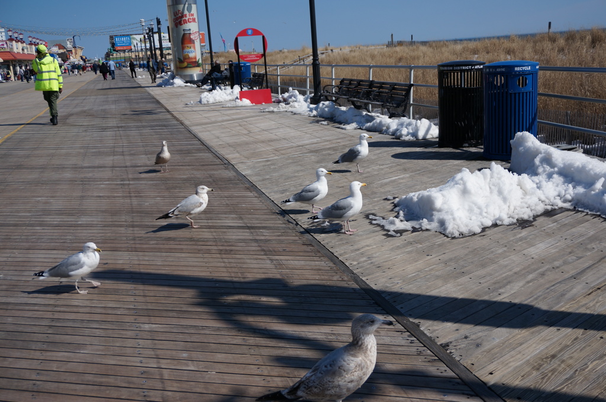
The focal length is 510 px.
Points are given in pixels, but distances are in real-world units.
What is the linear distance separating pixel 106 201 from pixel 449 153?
5884 millimetres

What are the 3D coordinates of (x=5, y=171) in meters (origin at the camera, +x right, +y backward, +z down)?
(-6.03, -10.38, -0.59)

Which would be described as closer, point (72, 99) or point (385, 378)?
point (385, 378)

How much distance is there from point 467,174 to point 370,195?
143cm

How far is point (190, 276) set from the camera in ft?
16.6

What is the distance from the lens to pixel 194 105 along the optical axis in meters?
21.2

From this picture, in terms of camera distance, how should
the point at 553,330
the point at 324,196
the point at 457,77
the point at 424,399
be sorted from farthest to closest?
the point at 457,77, the point at 324,196, the point at 553,330, the point at 424,399

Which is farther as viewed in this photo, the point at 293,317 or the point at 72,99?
the point at 72,99

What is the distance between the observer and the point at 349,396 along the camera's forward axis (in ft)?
10.5

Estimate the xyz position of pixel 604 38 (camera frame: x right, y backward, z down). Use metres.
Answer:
(12.55, -21.31, -6.75)

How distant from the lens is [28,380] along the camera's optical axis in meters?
3.51

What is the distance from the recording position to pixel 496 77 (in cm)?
798

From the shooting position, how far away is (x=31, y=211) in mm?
7656

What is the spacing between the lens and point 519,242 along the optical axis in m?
5.23

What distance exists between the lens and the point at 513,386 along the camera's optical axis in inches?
124

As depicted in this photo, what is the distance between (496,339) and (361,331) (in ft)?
4.21

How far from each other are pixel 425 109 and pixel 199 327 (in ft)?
34.5

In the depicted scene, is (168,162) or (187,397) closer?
(187,397)

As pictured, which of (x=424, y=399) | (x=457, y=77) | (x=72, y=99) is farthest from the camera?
(x=72, y=99)

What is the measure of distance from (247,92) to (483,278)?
16626 mm

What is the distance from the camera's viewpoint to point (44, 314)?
4469 millimetres

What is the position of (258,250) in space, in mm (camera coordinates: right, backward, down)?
(-495, -5672, 544)

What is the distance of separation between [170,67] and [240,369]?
230 ft
